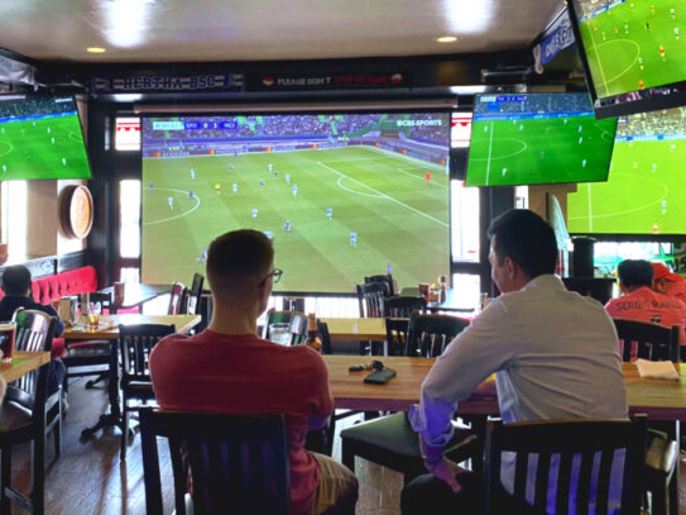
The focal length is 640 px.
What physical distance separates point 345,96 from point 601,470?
6140 millimetres

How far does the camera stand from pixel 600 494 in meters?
1.67

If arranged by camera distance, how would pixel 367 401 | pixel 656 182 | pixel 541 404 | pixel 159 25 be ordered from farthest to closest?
pixel 656 182 → pixel 159 25 → pixel 367 401 → pixel 541 404

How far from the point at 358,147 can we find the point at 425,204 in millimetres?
1033

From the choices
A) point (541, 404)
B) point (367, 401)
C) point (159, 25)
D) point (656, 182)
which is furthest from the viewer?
point (656, 182)

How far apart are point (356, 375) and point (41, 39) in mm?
4884

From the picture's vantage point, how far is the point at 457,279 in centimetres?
752

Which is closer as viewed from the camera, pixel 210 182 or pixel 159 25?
pixel 159 25

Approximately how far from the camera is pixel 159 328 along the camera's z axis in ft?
12.5

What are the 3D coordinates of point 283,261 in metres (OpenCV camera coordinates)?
(-0.71, 0.05, 7.62)

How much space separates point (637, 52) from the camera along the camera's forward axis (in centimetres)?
309

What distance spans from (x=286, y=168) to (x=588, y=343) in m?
6.11

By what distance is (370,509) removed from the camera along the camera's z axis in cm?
335

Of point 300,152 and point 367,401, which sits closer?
point 367,401

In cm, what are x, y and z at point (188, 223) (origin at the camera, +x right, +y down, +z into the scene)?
(-188, -42, 767)

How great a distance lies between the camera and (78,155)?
647 centimetres

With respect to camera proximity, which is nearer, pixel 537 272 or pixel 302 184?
pixel 537 272

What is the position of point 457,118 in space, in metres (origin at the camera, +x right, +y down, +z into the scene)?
(1.31, -1.59, 7.37)

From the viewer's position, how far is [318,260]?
24.9 ft

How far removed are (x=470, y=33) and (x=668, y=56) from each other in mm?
3095

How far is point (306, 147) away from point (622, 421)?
6.37 metres

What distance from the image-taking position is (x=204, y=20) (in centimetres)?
525

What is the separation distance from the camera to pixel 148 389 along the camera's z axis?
3.89m
